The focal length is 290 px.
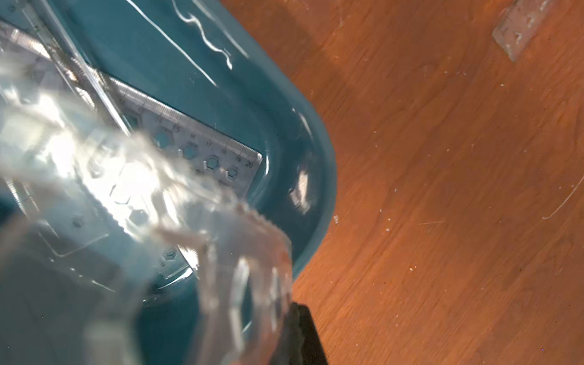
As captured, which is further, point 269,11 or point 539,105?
point 539,105

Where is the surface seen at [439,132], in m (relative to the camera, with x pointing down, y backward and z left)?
(-0.037, -0.225, -0.115)

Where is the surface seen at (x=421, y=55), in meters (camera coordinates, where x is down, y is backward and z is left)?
(-0.085, -0.202, -0.093)

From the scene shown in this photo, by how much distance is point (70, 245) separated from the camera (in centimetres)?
16.5

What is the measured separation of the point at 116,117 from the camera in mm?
155

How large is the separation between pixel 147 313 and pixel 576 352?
505 mm

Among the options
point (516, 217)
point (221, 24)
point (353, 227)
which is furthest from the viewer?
point (516, 217)

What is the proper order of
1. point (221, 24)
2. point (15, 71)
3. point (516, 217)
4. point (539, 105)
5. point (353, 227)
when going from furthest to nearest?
point (516, 217), point (539, 105), point (353, 227), point (15, 71), point (221, 24)

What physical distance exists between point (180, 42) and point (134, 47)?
2.3 centimetres

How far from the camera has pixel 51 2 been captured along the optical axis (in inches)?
5.25

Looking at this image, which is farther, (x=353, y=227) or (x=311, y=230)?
(x=353, y=227)

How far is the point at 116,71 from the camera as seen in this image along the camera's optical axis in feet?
0.491

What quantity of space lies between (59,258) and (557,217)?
0.423 m

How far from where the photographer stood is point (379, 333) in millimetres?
266

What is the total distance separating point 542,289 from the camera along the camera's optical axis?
32.5cm

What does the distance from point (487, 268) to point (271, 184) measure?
23.7 cm

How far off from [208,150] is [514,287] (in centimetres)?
33.2

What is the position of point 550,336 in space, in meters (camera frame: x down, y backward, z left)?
(0.167, -0.355, -0.304)

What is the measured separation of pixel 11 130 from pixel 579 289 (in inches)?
21.07

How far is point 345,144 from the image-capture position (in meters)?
0.204

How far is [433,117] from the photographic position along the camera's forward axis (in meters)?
0.220

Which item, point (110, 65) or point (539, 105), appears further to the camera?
point (539, 105)

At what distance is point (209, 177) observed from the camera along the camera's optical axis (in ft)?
0.588
